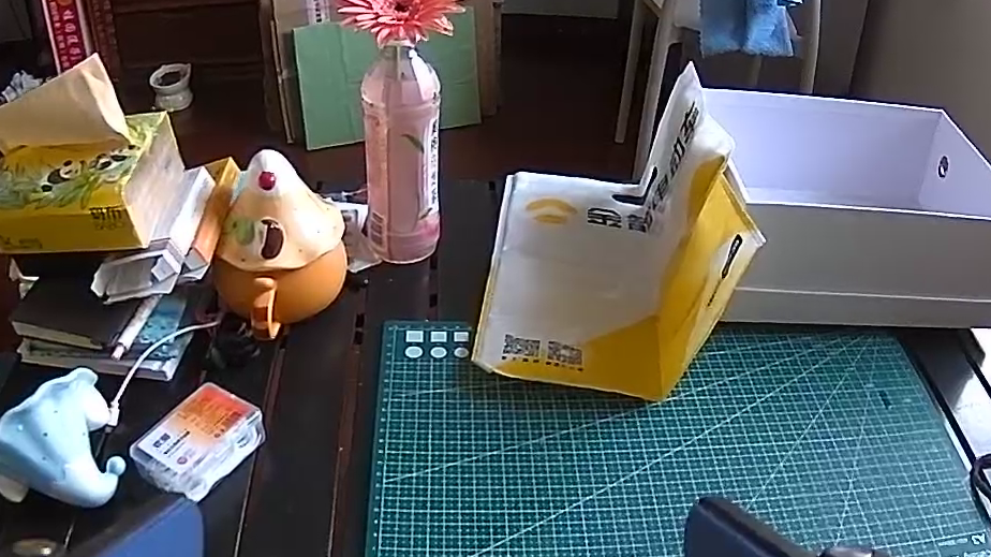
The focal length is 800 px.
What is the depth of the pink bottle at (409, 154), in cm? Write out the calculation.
True size ≈ 6.0 cm
Endpoints: (366, 154), (438, 154)
Size in pixels = 438 - 366 = 72 px
Distance = focal length · true size / size in pixels = 800 · 6.0 / 72 = 66.7 cm
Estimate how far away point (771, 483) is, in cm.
51.3
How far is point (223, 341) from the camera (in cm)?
59.9
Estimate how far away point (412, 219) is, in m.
0.685
